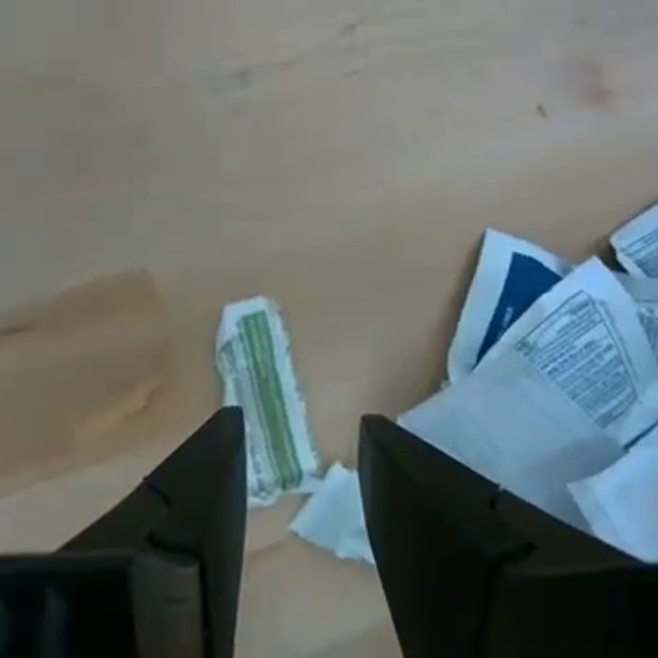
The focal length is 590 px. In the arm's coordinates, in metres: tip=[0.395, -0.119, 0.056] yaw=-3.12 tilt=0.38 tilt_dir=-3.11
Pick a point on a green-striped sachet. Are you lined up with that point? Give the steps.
Green-striped sachet: pixel (265, 397)
Going straight down, the gripper lands at: (234, 358)
Gap right in the picture: about 0.008 m
Gap up in the picture: about -0.012 m
Picture right, in the arm's axes = (cos(yaw), sin(yaw)) = (cos(-3.12), sin(-3.12)) = (-1.000, -0.022)
Picture up, in the arm's axes = (-sin(yaw), cos(yaw)) = (0.022, -1.000)
Move = gap right * picture right + gap up * picture up = 0.008 * (-1.000, -0.022) + (-0.012) * (0.022, -1.000) = (-0.008, 0.012) m
Goal = tip + move = (0.395, -0.119) + (-0.008, 0.012) = (0.387, -0.107) m
Length of the move = sqrt((-0.008)^2 + 0.012^2) = 0.014 m
Lined up (within 0.02 m)? 0.014 < 0.02, so yes
